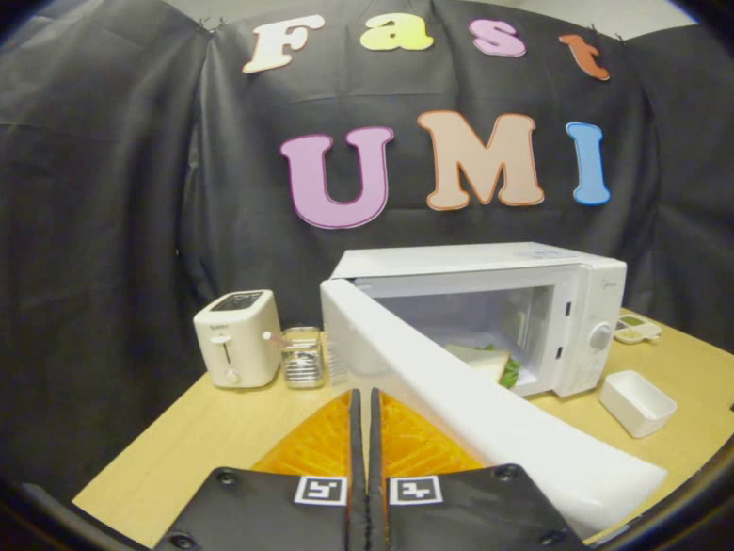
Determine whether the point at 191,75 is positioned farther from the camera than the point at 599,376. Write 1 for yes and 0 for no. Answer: 1
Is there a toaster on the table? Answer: Yes, there is.
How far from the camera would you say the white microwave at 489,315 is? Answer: The white microwave at 489,315 has a depth from the camera of 62.9 cm.
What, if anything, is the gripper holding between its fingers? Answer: The gripper does not appear to be holding anything between its fingers.
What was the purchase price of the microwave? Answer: The purchase price of the microwave cannot be determined from the photo.
